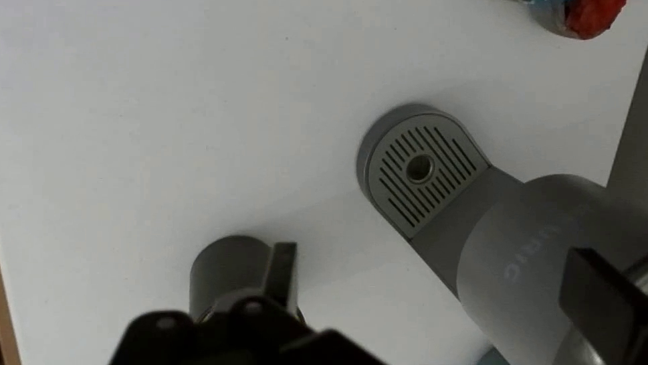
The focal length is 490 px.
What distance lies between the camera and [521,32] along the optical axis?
1.523ft

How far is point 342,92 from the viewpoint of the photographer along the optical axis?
441 millimetres

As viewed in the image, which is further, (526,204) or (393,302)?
(393,302)

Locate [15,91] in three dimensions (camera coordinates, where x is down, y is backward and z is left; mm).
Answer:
(-67, -378, 229)

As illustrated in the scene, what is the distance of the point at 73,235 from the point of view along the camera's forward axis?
16.76 inches

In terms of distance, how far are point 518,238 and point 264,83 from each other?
0.252 metres

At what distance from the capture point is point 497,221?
0.278 metres

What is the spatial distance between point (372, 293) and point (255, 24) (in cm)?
29.7

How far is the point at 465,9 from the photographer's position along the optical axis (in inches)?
17.45

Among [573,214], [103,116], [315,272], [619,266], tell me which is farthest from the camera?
[315,272]

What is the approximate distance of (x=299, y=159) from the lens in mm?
453

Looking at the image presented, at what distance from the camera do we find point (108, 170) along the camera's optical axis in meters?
0.414

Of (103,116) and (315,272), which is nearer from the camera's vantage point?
(103,116)

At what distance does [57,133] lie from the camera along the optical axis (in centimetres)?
39.5

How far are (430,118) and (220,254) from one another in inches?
8.80

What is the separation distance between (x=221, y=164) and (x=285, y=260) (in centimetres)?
30.7

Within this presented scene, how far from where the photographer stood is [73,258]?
432 millimetres

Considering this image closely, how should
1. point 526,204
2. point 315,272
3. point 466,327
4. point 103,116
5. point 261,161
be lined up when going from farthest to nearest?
point 466,327 > point 315,272 > point 261,161 > point 103,116 > point 526,204

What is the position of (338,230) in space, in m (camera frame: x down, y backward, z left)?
(0.048, -0.489, -0.015)

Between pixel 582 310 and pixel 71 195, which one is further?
pixel 71 195

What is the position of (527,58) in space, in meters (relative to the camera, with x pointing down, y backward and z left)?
(-0.120, -0.476, -0.198)

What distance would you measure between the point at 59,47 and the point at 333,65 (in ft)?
0.690

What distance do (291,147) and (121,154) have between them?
14.2cm
